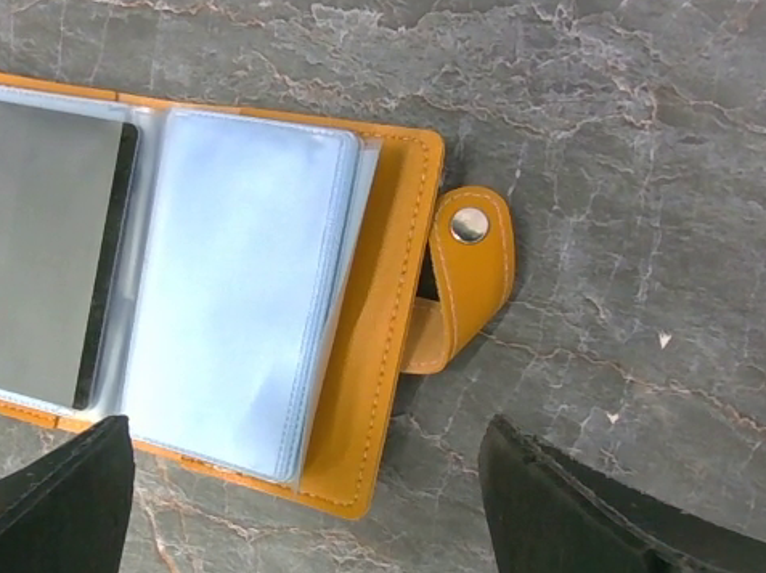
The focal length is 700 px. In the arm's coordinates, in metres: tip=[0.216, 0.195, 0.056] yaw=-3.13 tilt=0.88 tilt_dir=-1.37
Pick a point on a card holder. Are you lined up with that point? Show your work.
Card holder: at (374, 333)
Going straight down, the gripper lands at: (335, 410)
Error right in the image ≈ 0.010 m
Error up in the image ≈ 0.021 m
Image right, in the arm's axes = (cos(yaw), sin(yaw)) = (cos(-3.13), sin(-3.13)) = (-1.000, -0.012)
Image up, in the arm's axes = (-sin(yaw), cos(yaw)) = (0.012, -1.000)
Move = error right × image right + error up × image up = 0.010 × (-1.000, -0.012) + 0.021 × (0.012, -1.000) = (-0.010, -0.021) m
Goal = tip + move = (0.216, 0.195) + (-0.010, -0.021) = (0.206, 0.174) m
Distance to move = √((-0.010)² + (-0.021)²) = 0.023 m
Lined up (within 0.02 m)? 0.023 ≥ 0.02, so no
